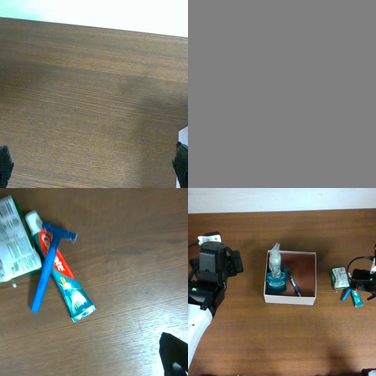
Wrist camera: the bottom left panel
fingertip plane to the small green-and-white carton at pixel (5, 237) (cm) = 12
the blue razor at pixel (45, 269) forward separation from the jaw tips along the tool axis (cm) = 11
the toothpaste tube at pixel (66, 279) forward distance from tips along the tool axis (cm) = 12
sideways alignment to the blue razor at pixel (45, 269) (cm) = left 3
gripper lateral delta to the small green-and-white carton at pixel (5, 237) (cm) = left 7
